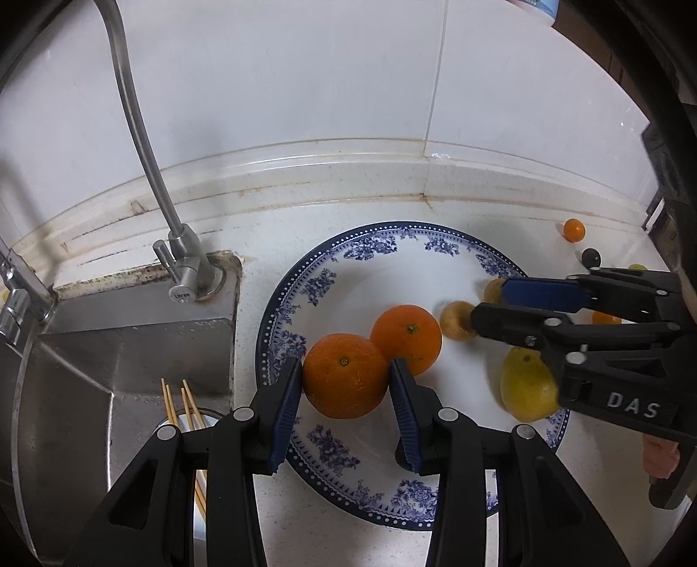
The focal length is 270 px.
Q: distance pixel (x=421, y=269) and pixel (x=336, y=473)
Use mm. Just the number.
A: 152
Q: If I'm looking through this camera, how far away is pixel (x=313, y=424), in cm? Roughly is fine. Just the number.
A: 13
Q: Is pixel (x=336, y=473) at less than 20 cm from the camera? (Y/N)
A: Y
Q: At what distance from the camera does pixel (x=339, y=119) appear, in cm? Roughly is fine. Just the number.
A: 20
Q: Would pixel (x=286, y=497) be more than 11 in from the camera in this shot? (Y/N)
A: N
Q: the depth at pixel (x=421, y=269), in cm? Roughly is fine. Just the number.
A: 20
